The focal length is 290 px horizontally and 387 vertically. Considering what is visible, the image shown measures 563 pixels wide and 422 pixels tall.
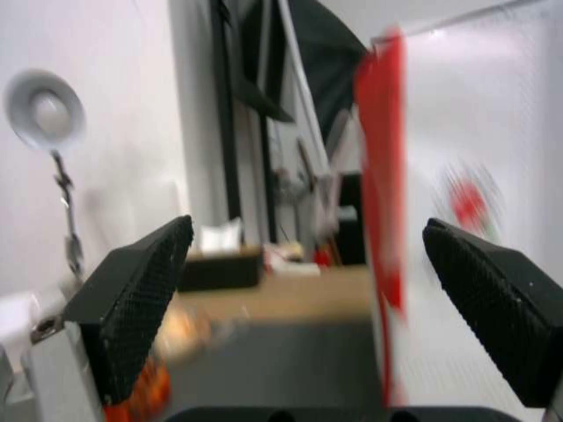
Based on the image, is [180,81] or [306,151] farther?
[306,151]

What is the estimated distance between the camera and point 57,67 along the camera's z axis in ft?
2.880

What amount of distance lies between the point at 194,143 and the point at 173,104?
108mm

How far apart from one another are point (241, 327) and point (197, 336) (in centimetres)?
9.6

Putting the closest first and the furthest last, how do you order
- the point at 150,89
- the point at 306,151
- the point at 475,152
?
the point at 475,152
the point at 150,89
the point at 306,151

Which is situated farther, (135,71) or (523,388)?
(135,71)

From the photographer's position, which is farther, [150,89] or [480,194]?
[150,89]

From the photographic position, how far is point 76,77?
34.12 inches

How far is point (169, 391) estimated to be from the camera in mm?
394

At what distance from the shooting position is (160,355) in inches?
18.31

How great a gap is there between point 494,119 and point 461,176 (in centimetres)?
3.5

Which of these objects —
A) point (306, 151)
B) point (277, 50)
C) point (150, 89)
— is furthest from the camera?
point (306, 151)

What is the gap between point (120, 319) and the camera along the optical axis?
0.233ft

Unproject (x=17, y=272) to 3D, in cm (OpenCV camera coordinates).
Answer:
(-92.7, 16.0, 98.7)

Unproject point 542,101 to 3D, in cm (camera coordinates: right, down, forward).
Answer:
(17.2, -5.4, 18.6)

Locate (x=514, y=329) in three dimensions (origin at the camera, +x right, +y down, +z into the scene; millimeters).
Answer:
(63, 24, 77)

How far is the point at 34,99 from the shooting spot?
563 mm

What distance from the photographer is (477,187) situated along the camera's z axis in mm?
197

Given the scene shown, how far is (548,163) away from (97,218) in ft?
3.441

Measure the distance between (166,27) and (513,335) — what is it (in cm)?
91.2

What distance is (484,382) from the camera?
21.0 centimetres

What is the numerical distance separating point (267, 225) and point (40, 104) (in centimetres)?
98.3

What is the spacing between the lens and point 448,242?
4.11 inches
